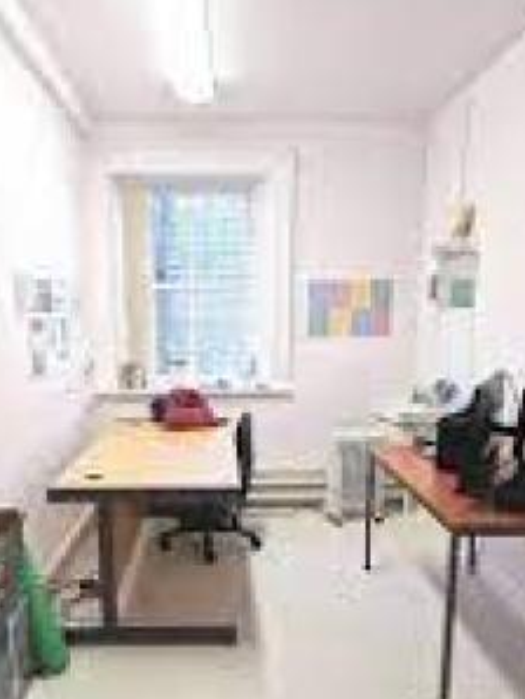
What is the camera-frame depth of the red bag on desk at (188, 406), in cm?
428.9
